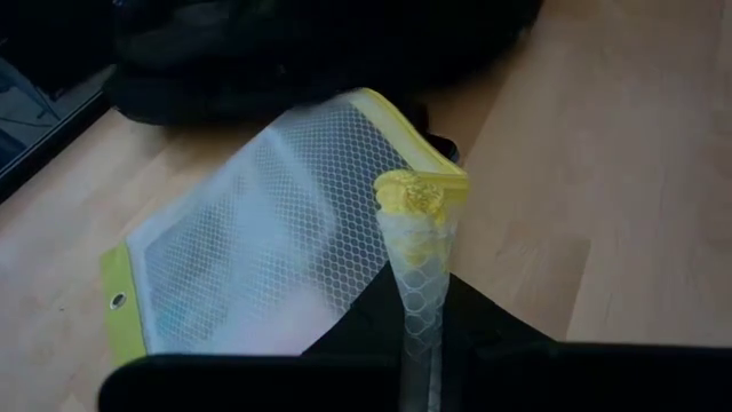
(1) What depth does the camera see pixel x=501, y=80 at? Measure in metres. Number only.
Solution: 0.299
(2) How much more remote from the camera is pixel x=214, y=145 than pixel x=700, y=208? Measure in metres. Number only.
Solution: 0.166
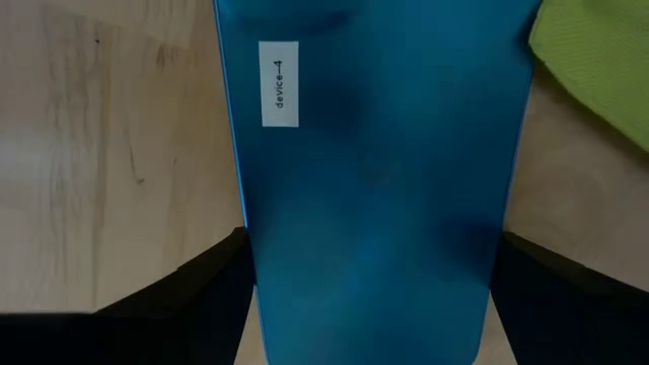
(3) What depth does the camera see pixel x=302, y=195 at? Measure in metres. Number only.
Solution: 0.089
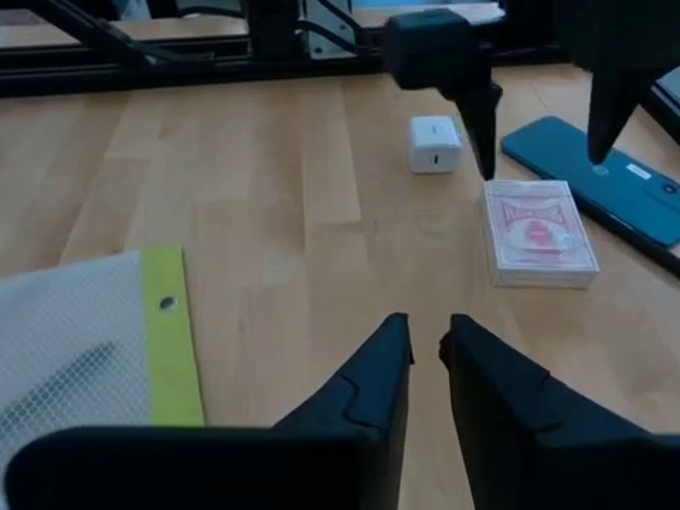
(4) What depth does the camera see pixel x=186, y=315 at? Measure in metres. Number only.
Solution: 0.297
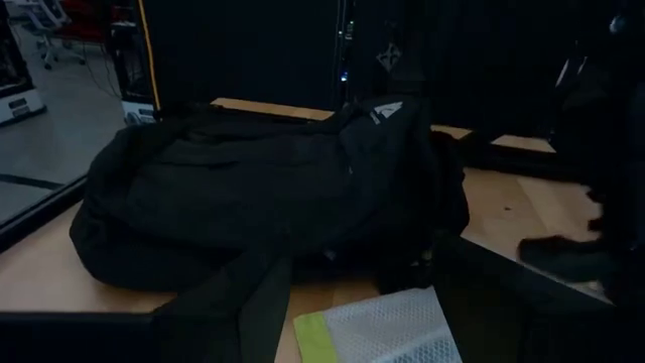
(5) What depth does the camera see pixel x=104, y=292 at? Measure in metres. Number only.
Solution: 0.305
